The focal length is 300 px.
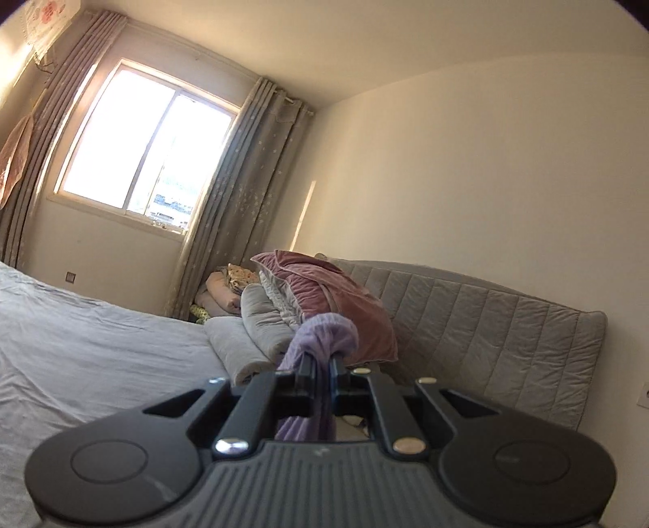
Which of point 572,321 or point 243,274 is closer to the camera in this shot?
point 572,321

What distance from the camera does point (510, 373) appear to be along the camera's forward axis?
93.7cm

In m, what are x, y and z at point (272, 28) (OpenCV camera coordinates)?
(-0.366, -1.978, 1.687)

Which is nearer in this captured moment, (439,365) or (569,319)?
(569,319)

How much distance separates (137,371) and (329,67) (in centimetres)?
252.7

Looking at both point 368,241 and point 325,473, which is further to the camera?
point 368,241

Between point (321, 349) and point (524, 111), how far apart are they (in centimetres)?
175.9

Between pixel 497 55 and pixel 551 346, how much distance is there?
1.765 m

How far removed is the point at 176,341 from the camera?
122.8 cm

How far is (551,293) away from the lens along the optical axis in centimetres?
96.1

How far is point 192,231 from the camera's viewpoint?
232.1 centimetres

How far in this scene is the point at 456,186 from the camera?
1.420m

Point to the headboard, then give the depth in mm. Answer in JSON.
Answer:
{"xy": [487, 325], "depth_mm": 1081}

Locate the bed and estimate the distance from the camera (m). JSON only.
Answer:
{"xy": [81, 345], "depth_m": 0.763}

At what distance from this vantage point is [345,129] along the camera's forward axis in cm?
233.6

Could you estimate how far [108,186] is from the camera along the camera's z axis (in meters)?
2.026

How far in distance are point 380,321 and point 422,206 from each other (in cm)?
82.8

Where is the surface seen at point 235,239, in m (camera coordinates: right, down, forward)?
(-0.761, -0.425, 2.658)

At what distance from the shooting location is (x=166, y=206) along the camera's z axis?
2.392 meters
